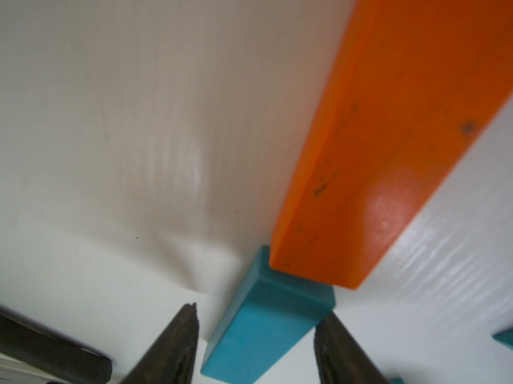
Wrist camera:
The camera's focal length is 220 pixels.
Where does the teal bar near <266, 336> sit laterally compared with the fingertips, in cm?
0.4 centimetres to the right
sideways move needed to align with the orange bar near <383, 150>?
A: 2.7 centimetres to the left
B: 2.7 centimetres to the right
B
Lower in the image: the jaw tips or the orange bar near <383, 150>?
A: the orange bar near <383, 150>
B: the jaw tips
B
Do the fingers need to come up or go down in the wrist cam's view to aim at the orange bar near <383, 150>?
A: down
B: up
B
